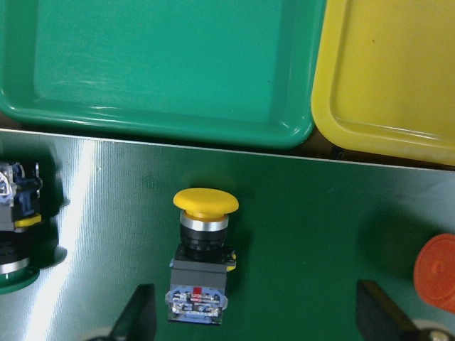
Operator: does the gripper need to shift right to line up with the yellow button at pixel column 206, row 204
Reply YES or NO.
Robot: NO
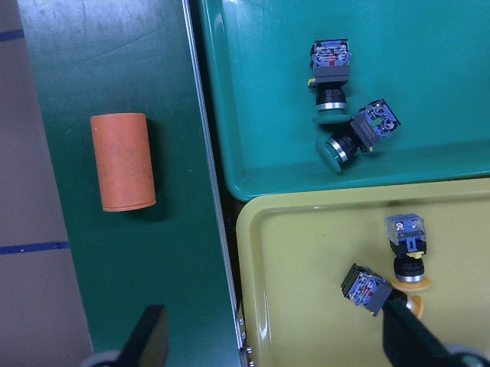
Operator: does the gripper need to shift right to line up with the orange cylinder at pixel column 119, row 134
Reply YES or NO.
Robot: NO
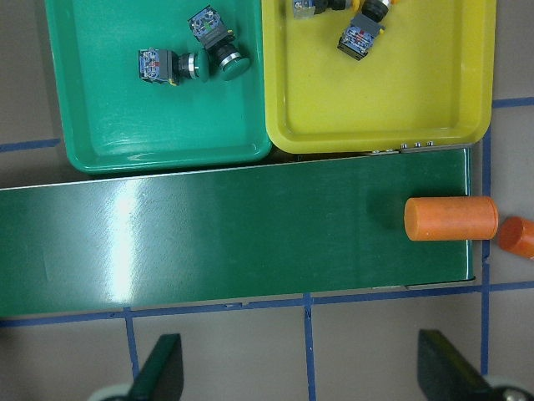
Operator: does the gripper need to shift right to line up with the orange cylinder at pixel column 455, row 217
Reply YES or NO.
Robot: YES
